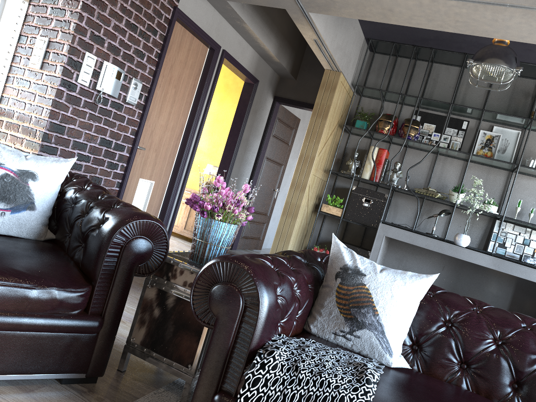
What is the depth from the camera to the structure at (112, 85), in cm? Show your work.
Edges: (111, 63), (99, 104)
True size parallel to the image plane ≈ 37.7 cm
Apparent size = sqrt((111 - 99)^2 + (104 - 63)^2) = 43 px
Focal length ≈ 460 px
Distance = focal length * true size / apparent size = 460 * 37.7 / 43 = 403.3 cm
